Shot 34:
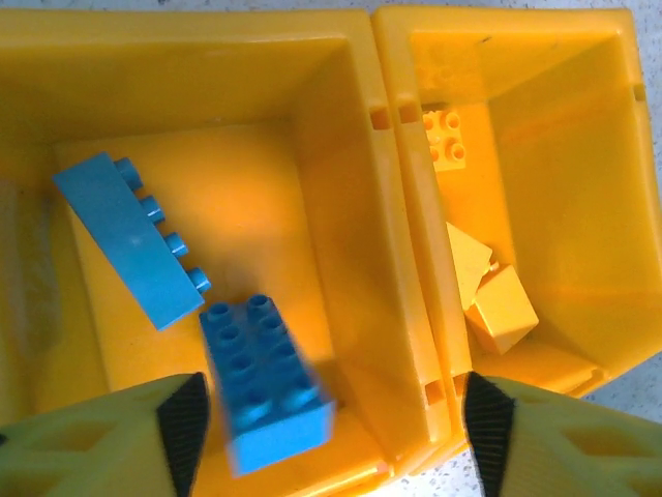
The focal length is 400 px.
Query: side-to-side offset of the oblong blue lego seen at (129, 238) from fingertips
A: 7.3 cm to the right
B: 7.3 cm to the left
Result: B: 7.3 cm to the left
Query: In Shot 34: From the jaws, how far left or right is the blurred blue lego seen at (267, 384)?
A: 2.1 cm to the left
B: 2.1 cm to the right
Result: A: 2.1 cm to the left
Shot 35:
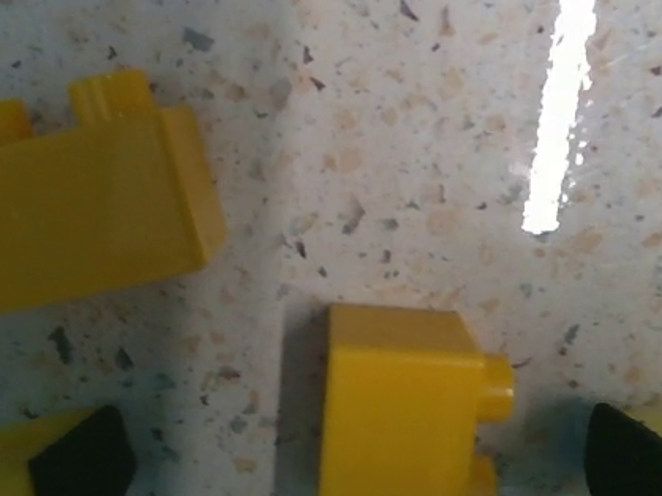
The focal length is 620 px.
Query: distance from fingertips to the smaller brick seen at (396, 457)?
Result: 1.7 cm
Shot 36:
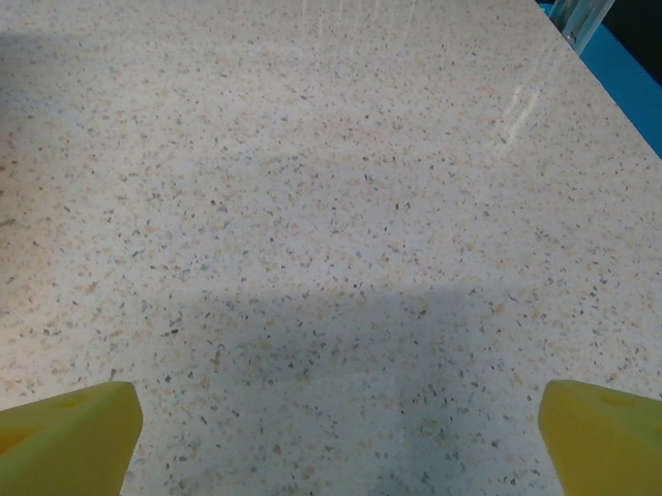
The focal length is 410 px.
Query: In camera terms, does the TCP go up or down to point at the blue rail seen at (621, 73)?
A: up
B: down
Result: A: up
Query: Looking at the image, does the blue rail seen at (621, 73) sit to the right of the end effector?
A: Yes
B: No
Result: A: Yes
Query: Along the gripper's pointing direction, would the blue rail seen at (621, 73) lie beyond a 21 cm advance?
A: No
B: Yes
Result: B: Yes
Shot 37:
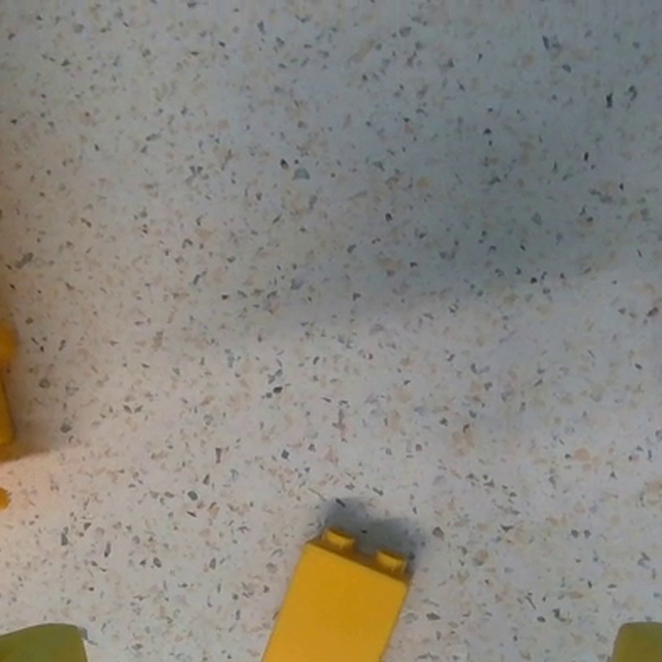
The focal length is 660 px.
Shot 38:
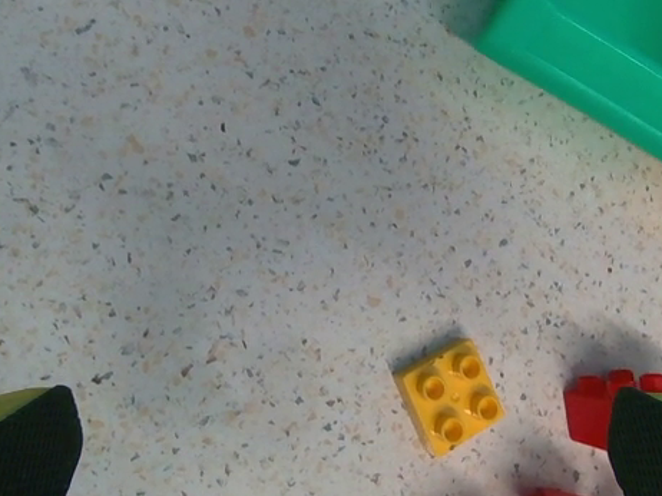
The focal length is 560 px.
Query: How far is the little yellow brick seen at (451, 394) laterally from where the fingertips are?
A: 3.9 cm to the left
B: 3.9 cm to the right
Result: B: 3.9 cm to the right
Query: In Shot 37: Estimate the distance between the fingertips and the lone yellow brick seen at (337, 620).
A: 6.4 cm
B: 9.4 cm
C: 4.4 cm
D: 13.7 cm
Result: B: 9.4 cm
